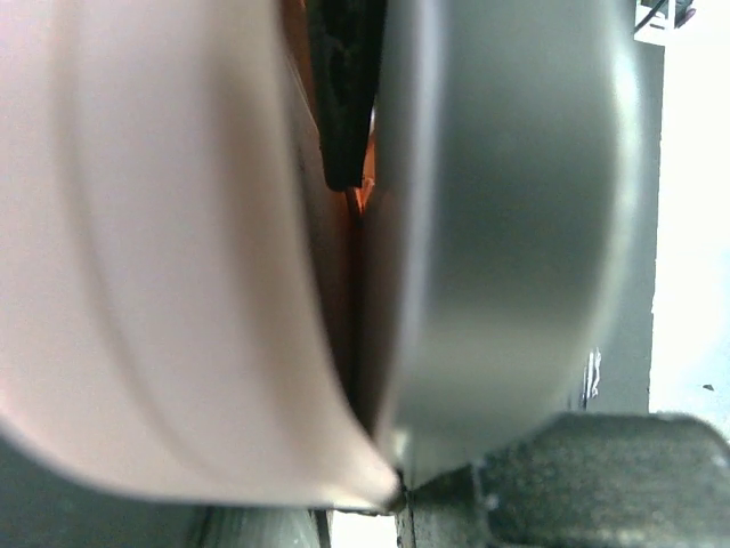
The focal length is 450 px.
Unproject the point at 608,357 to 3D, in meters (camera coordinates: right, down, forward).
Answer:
(0.199, 0.066, 0.363)

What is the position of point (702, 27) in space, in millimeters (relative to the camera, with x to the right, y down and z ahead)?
(317, -236, 417)

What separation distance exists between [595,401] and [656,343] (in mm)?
76

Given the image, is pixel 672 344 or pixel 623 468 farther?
pixel 672 344

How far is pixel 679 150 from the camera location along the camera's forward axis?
397 millimetres

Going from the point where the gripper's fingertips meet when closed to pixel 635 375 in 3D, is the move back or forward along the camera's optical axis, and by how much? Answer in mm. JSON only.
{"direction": "forward", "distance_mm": 217}

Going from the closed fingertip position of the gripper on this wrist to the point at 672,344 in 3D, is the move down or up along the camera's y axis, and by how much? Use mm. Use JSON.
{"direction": "down", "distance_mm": 37}

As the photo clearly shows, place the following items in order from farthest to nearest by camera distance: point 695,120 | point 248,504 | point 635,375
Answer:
point 695,120 → point 635,375 → point 248,504

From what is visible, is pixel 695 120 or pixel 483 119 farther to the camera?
pixel 695 120

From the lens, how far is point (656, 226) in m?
0.384

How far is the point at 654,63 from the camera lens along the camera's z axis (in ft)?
1.311

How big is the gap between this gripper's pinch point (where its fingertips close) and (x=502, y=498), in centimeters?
11.4

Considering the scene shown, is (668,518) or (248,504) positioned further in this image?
(248,504)

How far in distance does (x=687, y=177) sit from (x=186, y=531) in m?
0.484

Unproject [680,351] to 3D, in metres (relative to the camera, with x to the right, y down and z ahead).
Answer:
(0.269, 0.062, 0.377)

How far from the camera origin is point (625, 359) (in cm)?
36.6

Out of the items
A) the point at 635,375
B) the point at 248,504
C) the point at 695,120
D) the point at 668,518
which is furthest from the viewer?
the point at 695,120

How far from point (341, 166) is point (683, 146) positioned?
0.460m

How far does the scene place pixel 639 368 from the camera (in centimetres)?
36.8

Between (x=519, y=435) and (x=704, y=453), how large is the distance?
0.044ft

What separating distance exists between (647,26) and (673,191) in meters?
0.156

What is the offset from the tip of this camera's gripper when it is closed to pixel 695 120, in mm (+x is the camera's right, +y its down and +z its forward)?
(304, -164, 255)

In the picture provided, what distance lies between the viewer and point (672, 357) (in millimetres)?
375

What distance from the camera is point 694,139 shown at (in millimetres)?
402

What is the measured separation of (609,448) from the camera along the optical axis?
0.107ft

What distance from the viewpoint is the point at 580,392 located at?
1.171 ft
